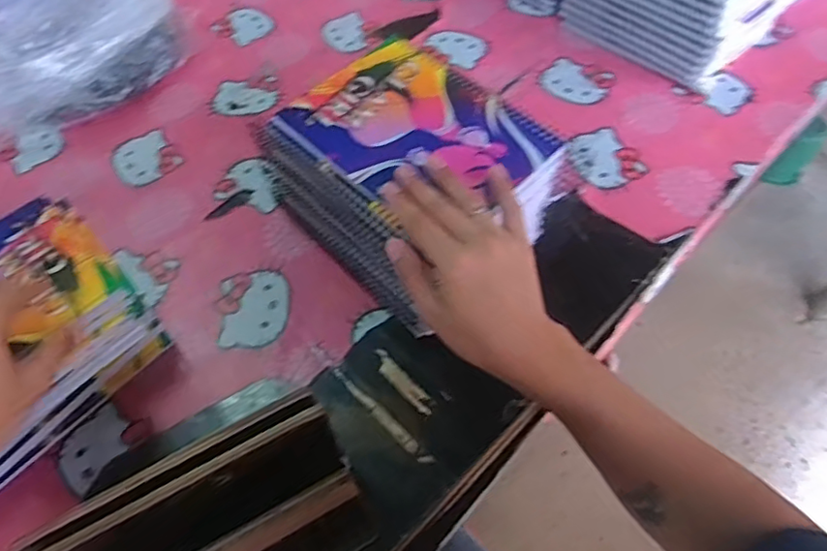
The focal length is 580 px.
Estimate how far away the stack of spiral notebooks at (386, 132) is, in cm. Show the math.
Edges: (352, 61), (535, 244)
Physical size ≈ 23.6 cm
Size in the image = √((535 - 352)² + (244 - 61)²) = 259 px
Depth = focal length · physical size / size in the image = 580 · 23.6 / 259 = 52.8 cm
